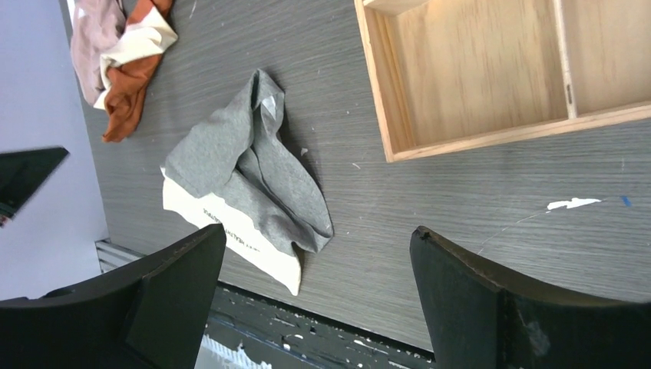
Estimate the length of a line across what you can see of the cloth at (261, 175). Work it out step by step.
True span ≈ 20.8 cm
Endpoints: (209, 117), (324, 245)
Span in the image = √((324 − 209)² + (245 − 117)²) = 172 px
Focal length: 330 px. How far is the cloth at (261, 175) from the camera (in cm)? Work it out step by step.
Depth = focal length × true span ÷ span in the image = 330 × 20.8 ÷ 172 = 39.9 cm
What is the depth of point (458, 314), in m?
0.095
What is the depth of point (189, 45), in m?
0.432
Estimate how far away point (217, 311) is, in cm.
52.1
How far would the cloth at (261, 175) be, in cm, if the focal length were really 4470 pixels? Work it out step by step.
Depth = focal length × true span ÷ span in the image = 4470 × 20.8 ÷ 172 = 540.6 cm
